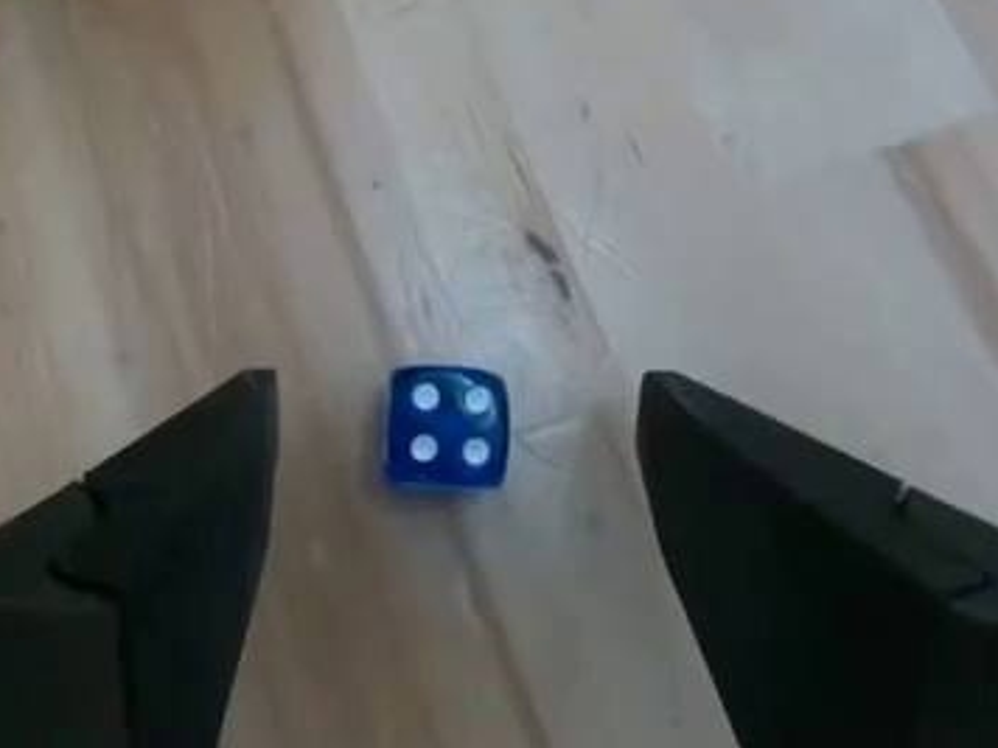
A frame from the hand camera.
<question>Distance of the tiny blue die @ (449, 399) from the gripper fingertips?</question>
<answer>around 0.004 metres</answer>
